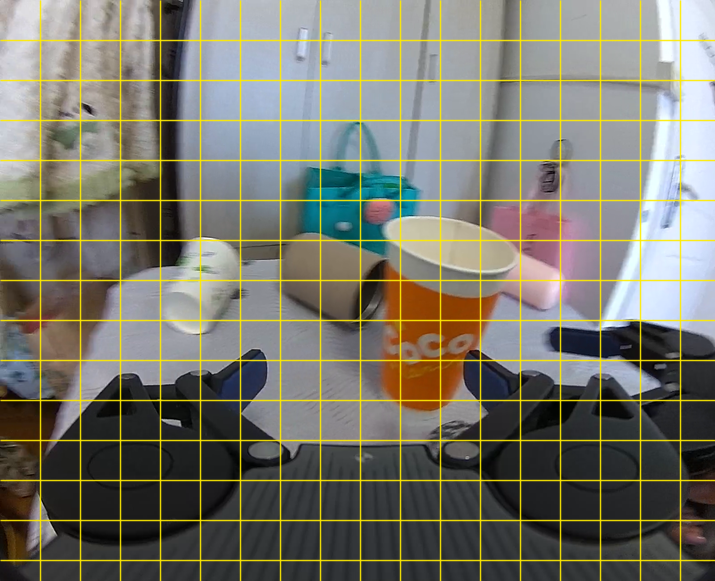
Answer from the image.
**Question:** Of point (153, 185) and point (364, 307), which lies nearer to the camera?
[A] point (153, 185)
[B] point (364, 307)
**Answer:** B

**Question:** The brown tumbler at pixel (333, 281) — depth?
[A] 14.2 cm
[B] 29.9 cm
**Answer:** B

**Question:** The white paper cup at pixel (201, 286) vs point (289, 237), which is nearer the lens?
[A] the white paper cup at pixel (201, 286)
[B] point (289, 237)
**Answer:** A

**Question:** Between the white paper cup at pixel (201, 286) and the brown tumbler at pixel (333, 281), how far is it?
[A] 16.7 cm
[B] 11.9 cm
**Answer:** B

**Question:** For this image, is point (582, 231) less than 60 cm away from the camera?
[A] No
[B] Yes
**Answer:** A

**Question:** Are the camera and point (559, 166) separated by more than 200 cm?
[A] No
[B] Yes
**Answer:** A

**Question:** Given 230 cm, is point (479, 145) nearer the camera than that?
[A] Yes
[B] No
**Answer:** A

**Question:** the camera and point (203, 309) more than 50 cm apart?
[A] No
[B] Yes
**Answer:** A

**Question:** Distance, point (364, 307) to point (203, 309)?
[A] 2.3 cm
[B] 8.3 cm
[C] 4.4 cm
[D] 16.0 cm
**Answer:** D

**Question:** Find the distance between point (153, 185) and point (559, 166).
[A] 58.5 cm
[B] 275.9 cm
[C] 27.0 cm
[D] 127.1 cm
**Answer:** D

